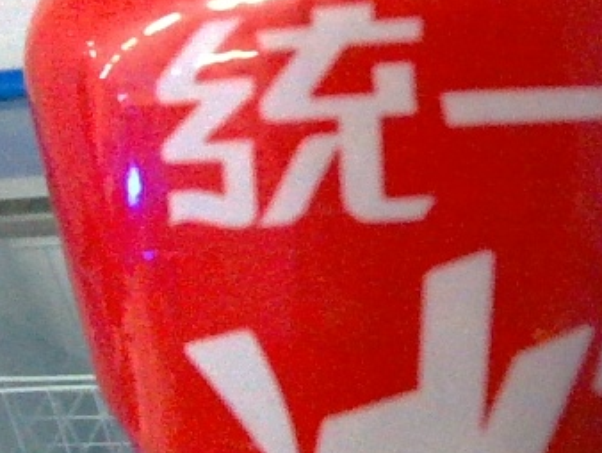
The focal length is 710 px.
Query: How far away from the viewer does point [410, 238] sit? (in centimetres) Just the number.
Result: 5.7
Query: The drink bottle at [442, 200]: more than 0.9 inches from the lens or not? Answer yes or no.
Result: Yes.
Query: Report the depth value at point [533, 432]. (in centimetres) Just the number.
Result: 6.3
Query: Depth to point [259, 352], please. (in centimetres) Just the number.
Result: 6.2
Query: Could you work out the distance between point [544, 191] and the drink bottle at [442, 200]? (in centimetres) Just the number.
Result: 0.9
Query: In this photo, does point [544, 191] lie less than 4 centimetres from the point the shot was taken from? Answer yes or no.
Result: No.
